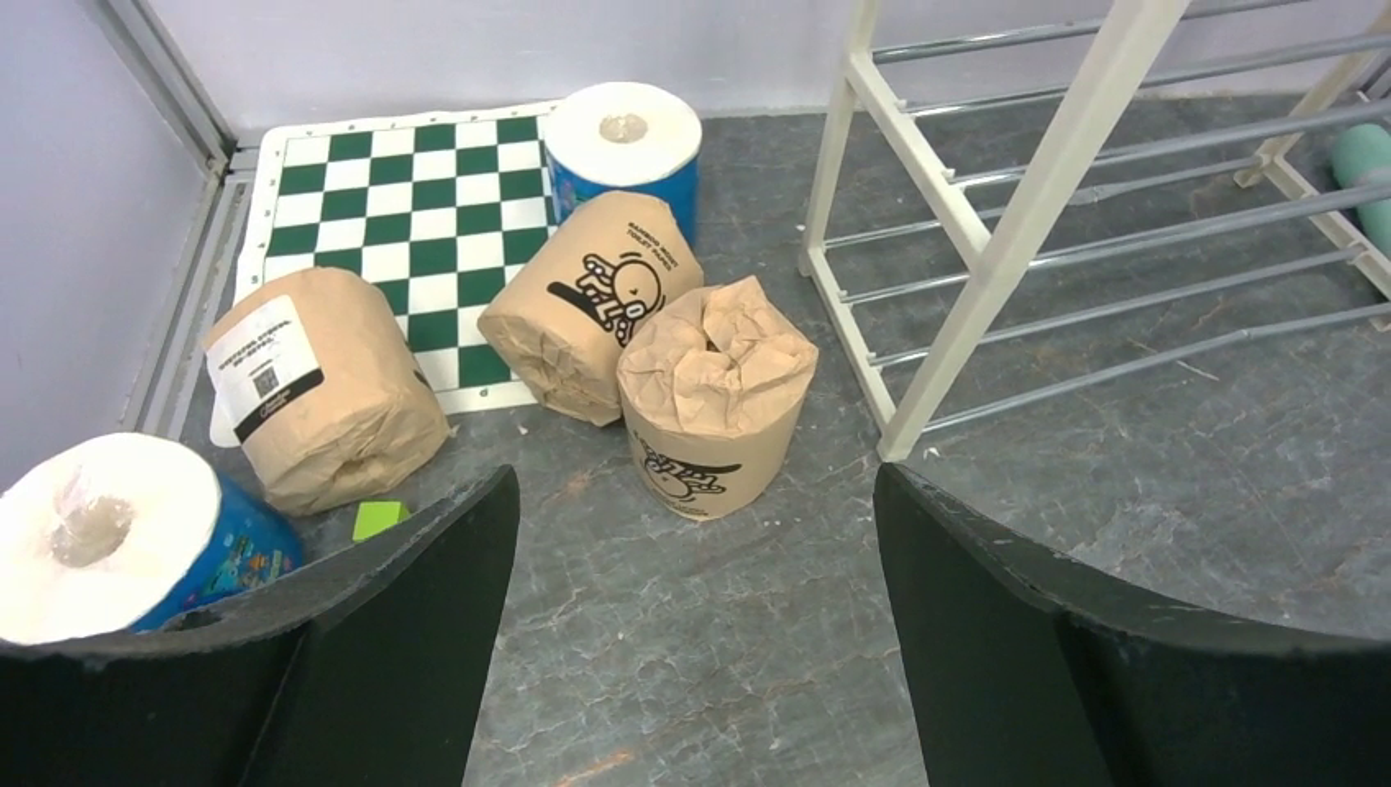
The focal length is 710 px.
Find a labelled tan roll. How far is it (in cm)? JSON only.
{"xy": [615, 266], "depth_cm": 43.4}
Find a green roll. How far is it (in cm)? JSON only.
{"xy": [1359, 154], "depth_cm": 63.6}
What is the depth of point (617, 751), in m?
0.390
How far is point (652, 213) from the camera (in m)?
0.457
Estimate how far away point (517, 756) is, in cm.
38.7
